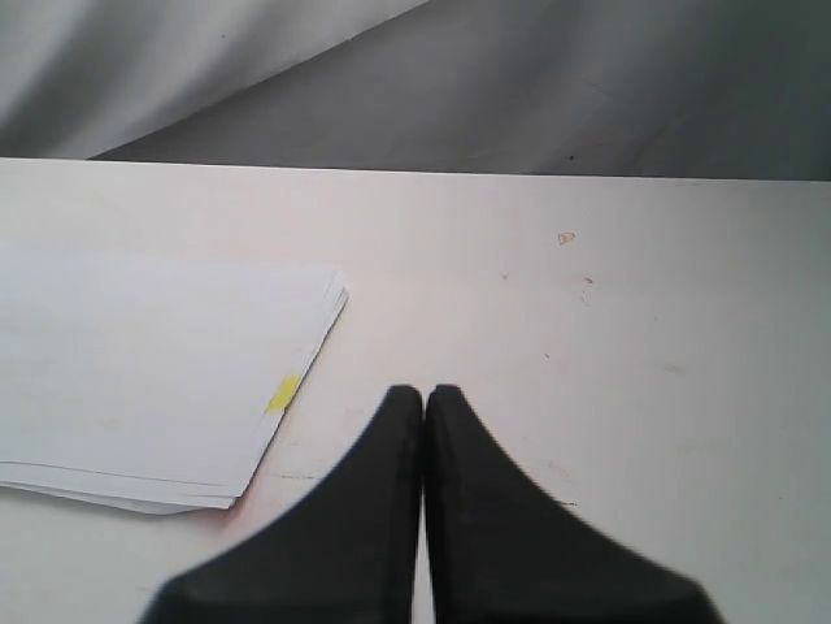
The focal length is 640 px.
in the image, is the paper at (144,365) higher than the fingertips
yes
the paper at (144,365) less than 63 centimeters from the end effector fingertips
yes
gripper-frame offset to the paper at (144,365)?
left 17.0 centimeters, down 11.6 centimeters and forward 26.6 centimeters
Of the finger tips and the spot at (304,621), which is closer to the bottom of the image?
the spot at (304,621)
